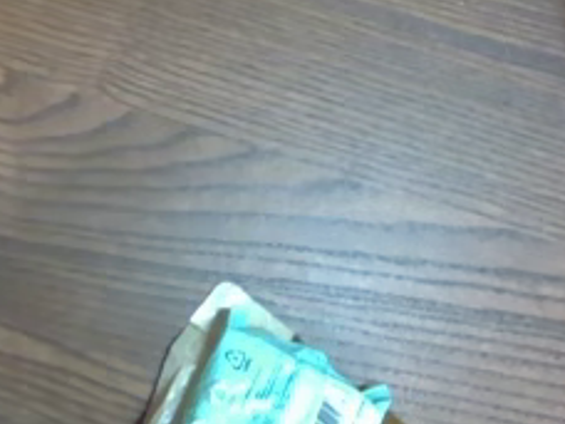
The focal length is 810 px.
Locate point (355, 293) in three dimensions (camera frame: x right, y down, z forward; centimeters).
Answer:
(3.3, 4.0, 41.1)

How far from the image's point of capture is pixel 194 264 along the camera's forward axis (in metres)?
0.400

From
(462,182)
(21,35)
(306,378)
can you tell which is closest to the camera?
(306,378)

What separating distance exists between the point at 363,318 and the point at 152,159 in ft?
0.424

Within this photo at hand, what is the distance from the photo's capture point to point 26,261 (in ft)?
1.265

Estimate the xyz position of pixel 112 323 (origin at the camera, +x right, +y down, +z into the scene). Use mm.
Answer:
(-83, 55, 389)

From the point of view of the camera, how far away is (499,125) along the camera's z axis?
43.5cm

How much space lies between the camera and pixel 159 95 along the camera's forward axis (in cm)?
40.8

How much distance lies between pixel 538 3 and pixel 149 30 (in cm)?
20.1

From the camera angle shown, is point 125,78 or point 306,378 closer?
point 306,378

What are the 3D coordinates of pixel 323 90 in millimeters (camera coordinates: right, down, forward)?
(19, -62, 422)

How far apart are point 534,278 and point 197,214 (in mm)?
167

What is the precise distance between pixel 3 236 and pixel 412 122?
0.702ft

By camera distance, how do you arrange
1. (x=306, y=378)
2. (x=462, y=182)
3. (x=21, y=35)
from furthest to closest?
1. (x=462, y=182)
2. (x=21, y=35)
3. (x=306, y=378)

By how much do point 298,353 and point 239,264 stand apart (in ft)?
0.175

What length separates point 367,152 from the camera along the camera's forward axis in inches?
16.59

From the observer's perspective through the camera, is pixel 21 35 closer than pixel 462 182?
Yes

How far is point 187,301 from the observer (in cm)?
39.7

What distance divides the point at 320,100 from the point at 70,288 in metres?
0.158

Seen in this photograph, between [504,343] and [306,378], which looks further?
[504,343]

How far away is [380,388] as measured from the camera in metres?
0.392

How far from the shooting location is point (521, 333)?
42.2 cm

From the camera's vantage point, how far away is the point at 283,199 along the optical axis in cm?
41.1
